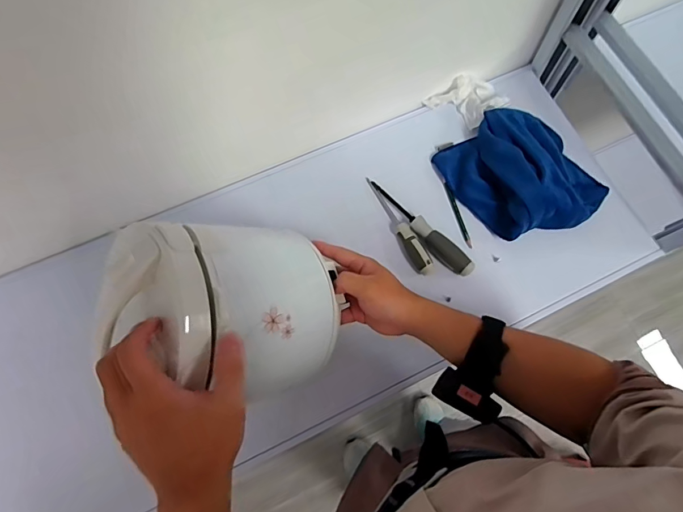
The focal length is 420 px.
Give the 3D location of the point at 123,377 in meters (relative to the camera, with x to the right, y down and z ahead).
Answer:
(-0.168, 0.094, 0.349)

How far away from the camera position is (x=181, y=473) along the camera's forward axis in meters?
0.344

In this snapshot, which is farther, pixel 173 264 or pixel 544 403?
pixel 544 403

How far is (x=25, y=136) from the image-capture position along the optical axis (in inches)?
30.02

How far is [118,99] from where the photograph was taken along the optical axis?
80.2 cm

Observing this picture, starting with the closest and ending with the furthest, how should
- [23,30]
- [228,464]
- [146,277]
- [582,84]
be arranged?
[228,464] < [146,277] < [23,30] < [582,84]

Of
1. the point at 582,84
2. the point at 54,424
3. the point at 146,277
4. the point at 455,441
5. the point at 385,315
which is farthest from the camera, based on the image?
the point at 582,84

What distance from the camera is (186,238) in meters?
0.404

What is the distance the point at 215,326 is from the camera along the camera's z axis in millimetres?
384

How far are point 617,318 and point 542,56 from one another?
1.397 m

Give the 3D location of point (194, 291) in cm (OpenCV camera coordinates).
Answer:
(-12.6, 3.0, 38.0)

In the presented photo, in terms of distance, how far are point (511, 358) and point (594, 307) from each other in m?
1.578

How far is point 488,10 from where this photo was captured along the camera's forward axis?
0.649 meters

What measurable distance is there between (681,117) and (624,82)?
100 millimetres

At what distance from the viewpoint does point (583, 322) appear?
1.822m

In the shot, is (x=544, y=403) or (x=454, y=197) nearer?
(x=544, y=403)

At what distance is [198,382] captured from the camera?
376 mm

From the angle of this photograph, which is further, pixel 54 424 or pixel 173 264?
pixel 54 424

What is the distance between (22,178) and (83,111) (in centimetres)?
15.3

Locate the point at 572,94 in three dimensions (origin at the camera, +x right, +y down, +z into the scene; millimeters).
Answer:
(621, -435, 1049)

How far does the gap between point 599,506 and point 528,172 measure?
18.77 inches

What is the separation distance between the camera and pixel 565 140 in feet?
2.350

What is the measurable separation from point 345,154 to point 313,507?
4.046ft
